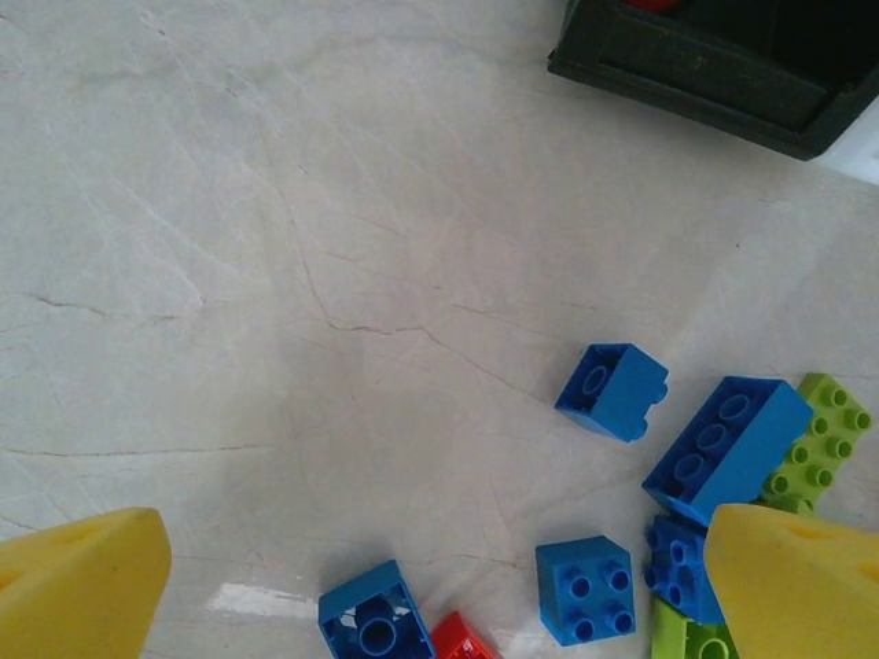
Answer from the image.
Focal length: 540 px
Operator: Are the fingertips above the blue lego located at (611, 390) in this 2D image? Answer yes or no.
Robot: No
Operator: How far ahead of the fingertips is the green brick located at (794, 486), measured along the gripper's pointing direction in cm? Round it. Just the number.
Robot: 11
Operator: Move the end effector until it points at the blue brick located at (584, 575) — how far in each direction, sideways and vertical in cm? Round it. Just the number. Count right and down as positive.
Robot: (6, 10)
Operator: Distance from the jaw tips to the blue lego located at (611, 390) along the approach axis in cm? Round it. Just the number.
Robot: 10
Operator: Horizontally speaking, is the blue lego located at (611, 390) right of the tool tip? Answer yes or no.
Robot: Yes
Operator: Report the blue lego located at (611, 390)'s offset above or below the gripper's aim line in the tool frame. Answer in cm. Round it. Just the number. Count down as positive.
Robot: 3
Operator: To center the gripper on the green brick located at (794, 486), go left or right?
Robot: right
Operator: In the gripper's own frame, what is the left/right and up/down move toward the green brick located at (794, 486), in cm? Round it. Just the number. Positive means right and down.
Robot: (16, 9)
